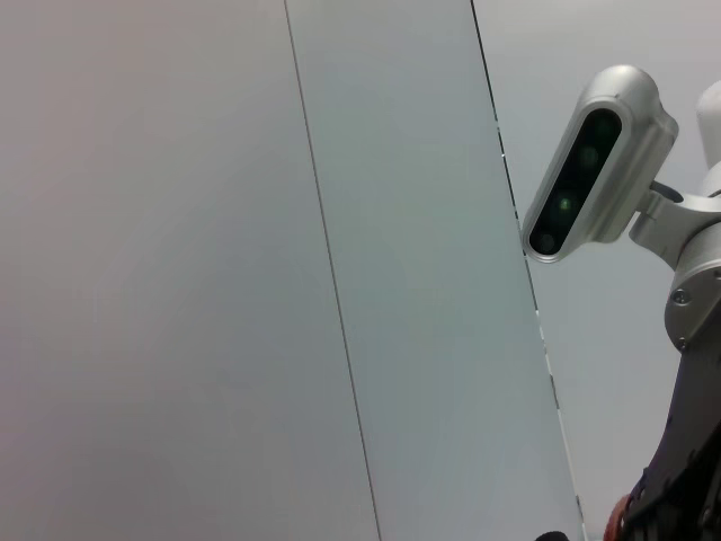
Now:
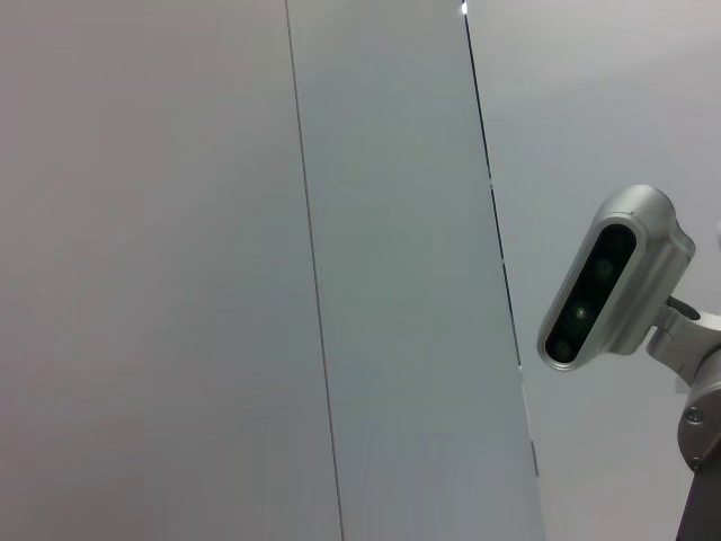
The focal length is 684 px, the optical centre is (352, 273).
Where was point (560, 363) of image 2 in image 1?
[545, 255]
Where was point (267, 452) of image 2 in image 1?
[289, 382]
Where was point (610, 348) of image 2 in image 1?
[593, 237]
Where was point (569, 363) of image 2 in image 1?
[554, 255]
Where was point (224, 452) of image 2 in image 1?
[248, 382]
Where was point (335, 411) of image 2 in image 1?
[352, 342]
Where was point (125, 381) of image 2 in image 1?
[147, 319]
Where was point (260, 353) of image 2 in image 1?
[275, 289]
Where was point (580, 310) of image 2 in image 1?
[564, 201]
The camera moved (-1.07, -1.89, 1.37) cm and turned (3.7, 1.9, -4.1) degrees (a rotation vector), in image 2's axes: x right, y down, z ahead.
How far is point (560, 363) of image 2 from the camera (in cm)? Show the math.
In image 1: (545, 255)
Lens distortion: small
With the camera's turn undone = (545, 255) rotated by (-3.7, -1.9, 4.1) degrees = (520, 312)
Shift in y = 312 − 363 = -51 px
Pixels from centre = 312 − 273 = 39 px
Depth = (focal length × move down − pixels from centre × move ahead) / shift = (684 × (-1.89) − 39 × 1.37) / (-51) = (-1292.76 − 53.43) / (-51) = -1346.19 / (-51) = 26.4 cm
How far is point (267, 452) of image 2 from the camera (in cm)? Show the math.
In image 1: (289, 382)
Lens distortion: small
With the camera's turn undone = (289, 382) rotated by (-3.7, -1.9, 4.1) degrees = (256, 423)
Shift in y = 423 − 452 = -29 px
Pixels from centre = 423 − 273 = 150 px
Depth = (focal length × move down − pixels from centre × move ahead) / shift = (684 × (-1.89) − 150 × 1.37) / (-29) = (-1292.76 − 205.5) / (-29) = -1498.26 / (-29) = 51.7 cm
